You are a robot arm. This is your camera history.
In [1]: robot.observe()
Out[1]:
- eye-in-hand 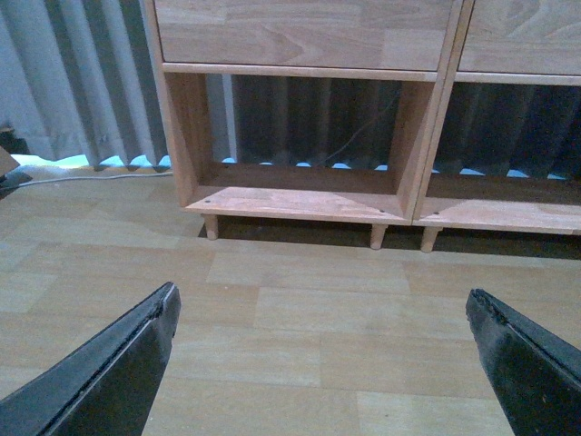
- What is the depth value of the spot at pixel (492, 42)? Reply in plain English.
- I'd say 0.670 meters.
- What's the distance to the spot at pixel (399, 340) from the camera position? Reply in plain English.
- I'd estimate 0.731 meters.
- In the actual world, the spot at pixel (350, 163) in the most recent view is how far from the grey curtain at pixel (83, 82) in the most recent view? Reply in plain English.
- ~0.922 meters
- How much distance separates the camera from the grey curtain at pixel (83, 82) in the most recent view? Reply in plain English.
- The depth is 1.174 meters.
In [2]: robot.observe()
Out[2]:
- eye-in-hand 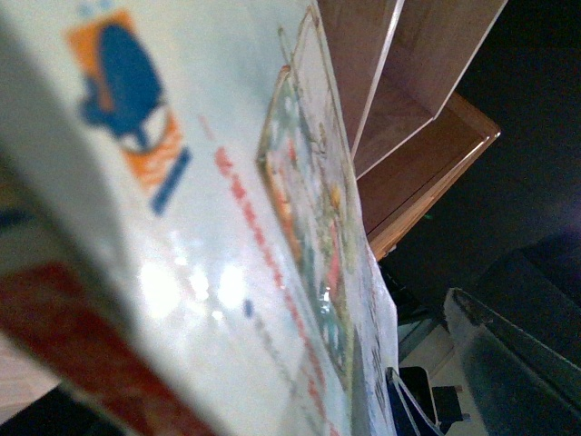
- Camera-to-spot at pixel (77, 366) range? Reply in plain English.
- Roughly 0.057 meters from the viewpoint.
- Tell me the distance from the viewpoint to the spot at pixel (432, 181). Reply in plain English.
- It's 0.934 meters away.
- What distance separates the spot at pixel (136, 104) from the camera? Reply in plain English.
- Maybe 0.063 meters.
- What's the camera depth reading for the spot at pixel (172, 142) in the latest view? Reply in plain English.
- 0.069 meters or so.
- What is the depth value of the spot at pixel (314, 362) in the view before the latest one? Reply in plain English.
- Roughly 0.685 meters from the viewpoint.
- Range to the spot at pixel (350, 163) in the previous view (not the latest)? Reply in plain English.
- Roughly 1.231 meters from the viewpoint.
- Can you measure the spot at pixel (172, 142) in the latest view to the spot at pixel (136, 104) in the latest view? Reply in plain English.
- 0.009 meters or so.
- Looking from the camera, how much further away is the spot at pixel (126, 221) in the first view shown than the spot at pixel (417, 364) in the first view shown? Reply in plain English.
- Around 0.377 meters, I think.
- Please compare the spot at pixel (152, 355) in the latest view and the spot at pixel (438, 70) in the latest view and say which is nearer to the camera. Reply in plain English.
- It's the spot at pixel (152, 355) in the latest view.
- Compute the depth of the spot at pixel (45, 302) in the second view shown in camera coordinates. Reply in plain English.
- It's about 0.054 meters away.
